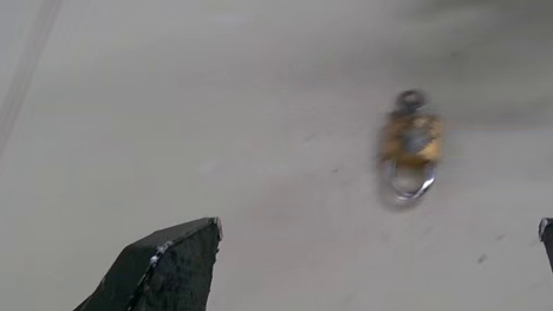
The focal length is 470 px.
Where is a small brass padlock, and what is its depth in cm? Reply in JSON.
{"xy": [410, 148], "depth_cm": 19.2}
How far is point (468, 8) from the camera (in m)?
0.226
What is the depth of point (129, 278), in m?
0.068
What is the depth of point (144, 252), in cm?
7.3
